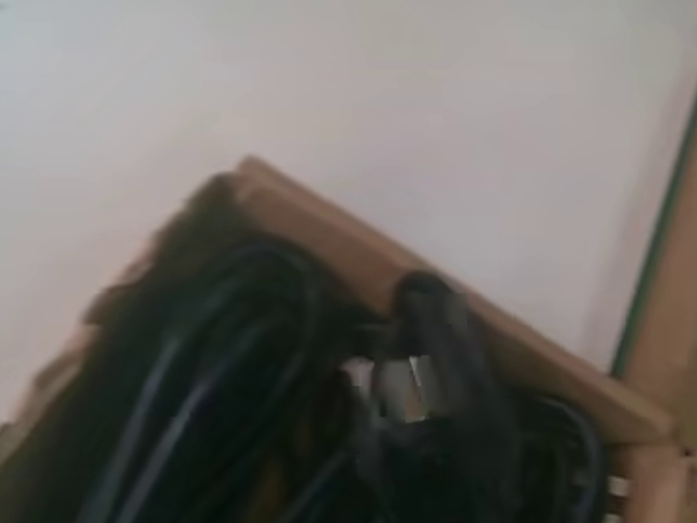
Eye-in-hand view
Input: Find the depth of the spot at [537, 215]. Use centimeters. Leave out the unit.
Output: 33.1
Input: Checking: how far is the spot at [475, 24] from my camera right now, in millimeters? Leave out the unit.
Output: 345
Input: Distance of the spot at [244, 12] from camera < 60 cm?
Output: Yep
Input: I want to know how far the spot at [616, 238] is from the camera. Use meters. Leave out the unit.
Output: 0.346
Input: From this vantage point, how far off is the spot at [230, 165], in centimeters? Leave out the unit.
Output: 28.2
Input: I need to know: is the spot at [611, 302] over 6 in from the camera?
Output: Yep
